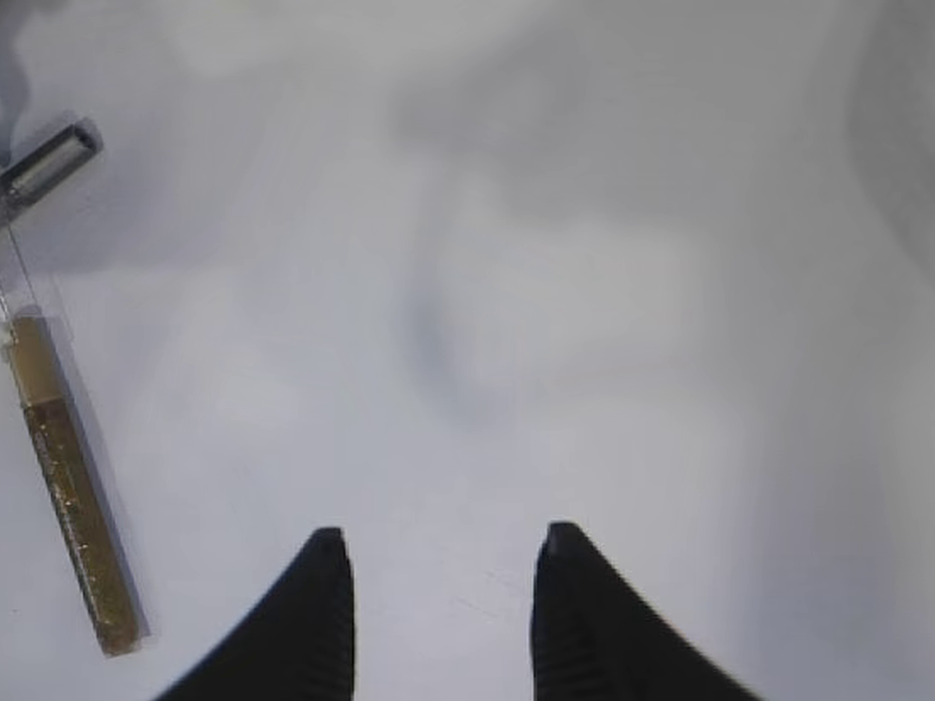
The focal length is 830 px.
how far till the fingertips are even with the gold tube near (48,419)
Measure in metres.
0.176 metres
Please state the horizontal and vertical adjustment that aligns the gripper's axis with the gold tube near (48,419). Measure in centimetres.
13.9 centimetres left / 6.8 centimetres down
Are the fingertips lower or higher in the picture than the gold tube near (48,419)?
lower
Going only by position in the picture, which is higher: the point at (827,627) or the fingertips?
the fingertips
